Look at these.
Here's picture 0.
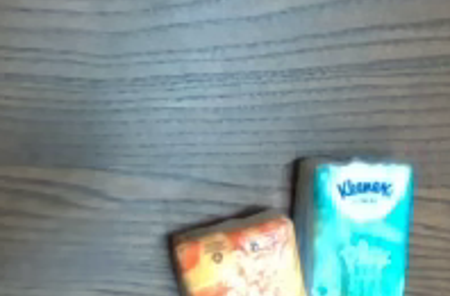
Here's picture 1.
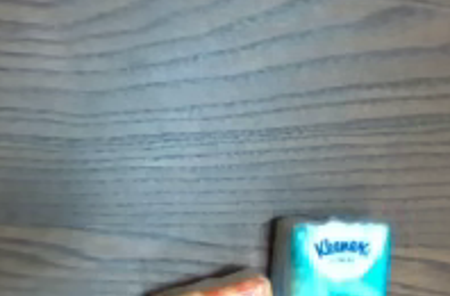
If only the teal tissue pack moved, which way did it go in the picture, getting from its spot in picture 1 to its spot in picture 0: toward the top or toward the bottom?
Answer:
Toward the top.
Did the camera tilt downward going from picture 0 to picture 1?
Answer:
No.
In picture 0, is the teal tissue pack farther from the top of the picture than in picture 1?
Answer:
No.
